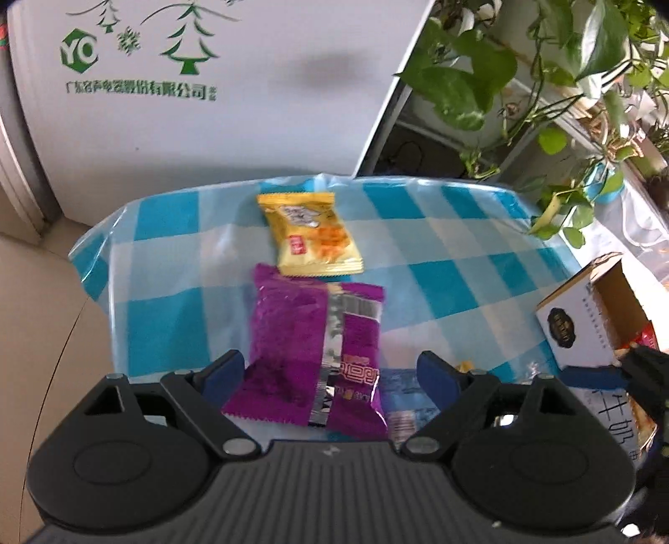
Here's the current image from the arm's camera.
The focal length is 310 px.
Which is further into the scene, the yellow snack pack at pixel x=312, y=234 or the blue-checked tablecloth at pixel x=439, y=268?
blue-checked tablecloth
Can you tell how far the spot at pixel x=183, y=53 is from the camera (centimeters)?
20.1
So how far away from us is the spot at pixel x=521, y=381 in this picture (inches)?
8.7
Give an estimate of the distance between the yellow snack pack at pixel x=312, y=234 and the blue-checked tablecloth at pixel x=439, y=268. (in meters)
0.122
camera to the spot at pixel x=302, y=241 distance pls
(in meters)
0.227
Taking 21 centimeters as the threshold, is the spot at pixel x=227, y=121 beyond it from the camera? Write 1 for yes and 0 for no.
1
